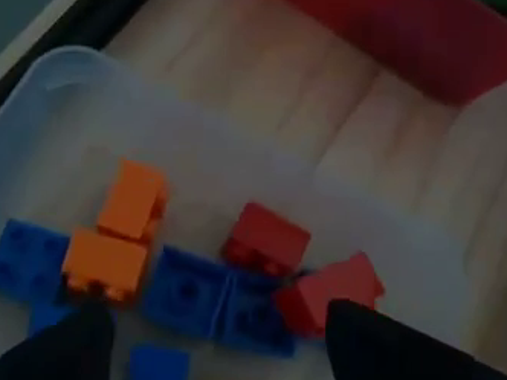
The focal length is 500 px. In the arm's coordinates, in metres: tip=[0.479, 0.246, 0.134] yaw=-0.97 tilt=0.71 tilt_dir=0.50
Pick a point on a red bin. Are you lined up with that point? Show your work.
Red bin: at (387, 3)
Spot straight below the gripper: (187, 368)
Gap right in the picture ≈ 0.100 m
Gap up in the picture ≈ 0.178 m
Picture right, in the arm's axes = (cos(yaw), sin(yaw)) = (cos(-0.97), sin(-0.97)) = (0.565, -0.825)
Picture up, in the arm's axes = (-sin(yaw), cos(yaw)) = (0.825, 0.565)
Move = gap right · picture right + gap up · picture up = 0.100 · (0.565, -0.825) + 0.178 · (0.825, 0.565) = (0.203, 0.018) m
Goal = tip + move = (0.479, 0.246) + (0.203, 0.018) = (0.682, 0.264) m
Distance to move = √(0.203² + 0.018²) = 0.204 m
Lined up (within 0.02 m)? 0.204 ≥ 0.02, so no
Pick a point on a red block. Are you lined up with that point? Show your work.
Red block: at (264, 246)
Spot straight below the gripper: (187, 368)
Gap right in the picture ≈ 0.033 m
Gap up in the picture ≈ 0.050 m
Picture right, in the arm's axes = (cos(yaw), sin(yaw)) = (cos(-0.97), sin(-0.97)) = (0.565, -0.825)
Picture up, in the arm's axes = (-sin(yaw), cos(yaw)) = (0.825, 0.565)
Move = gap right · picture right + gap up · picture up = 0.033 · (0.565, -0.825) + 0.050 · (0.825, 0.565) = (0.060, 0.001) m
Goal = tip + move = (0.479, 0.246) + (0.060, 0.001) = (0.539, 0.247) m
Distance to move = √(0.060² + 0.001²) = 0.060 m
Lined up (within 0.02 m)? 0.060 ≥ 0.02, so no
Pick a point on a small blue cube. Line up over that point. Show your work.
Small blue cube: at (23, 276)
Spot straight below the gripper: (187, 368)
Gap right in the picture ≈ -0.068 m
Gap up in the picture ≈ 0.037 m
Picture right, in the arm's axes = (cos(yaw), sin(yaw)) = (cos(-0.97), sin(-0.97)) = (0.565, -0.825)
Picture up, in the arm's axes = (-sin(yaw), cos(yaw)) = (0.825, 0.565)
Move = gap right · picture right + gap up · picture up = -0.068 · (0.565, -0.825) + 0.037 · (0.825, 0.565) = (-0.008, 0.077) m
Goal = tip + move = (0.479, 0.246) + (-0.008, 0.077) = (0.471, 0.323) m
Distance to move = √((-0.008)² + 0.077²) = 0.077 m
Lined up already (within 0.02 m)? 0.077 ≥ 0.02, so no
